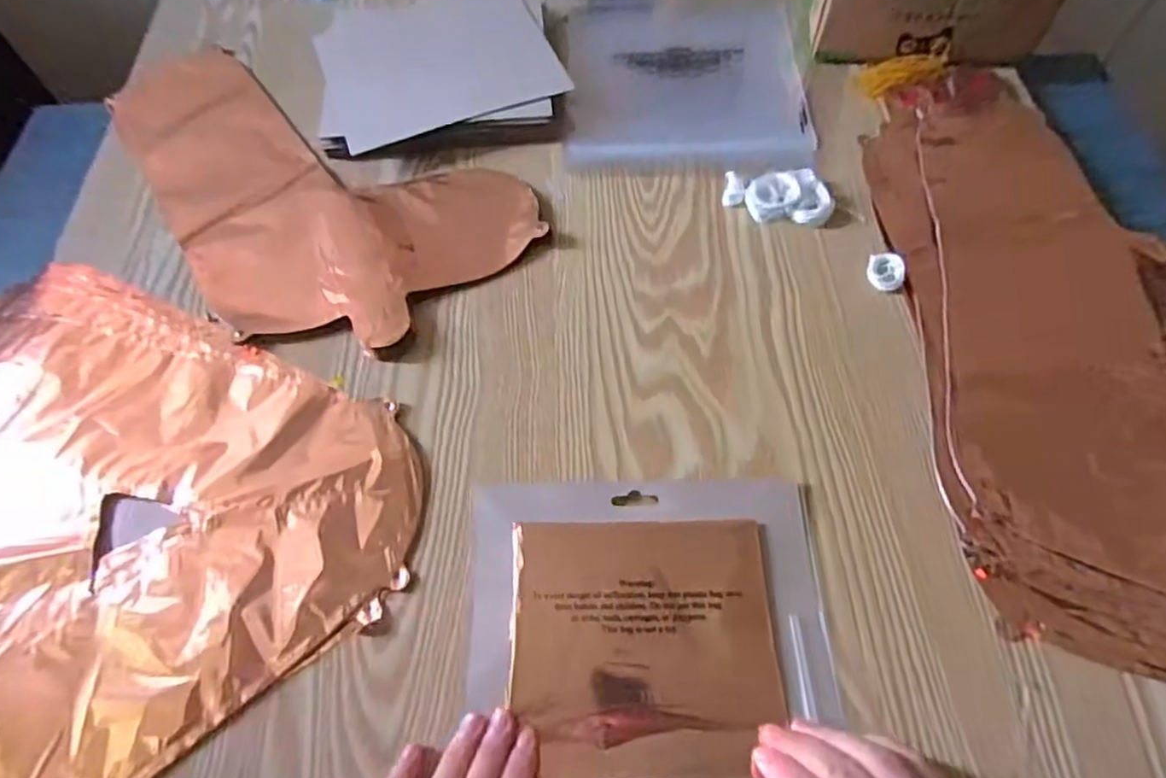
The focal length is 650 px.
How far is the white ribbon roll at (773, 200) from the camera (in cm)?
49.3
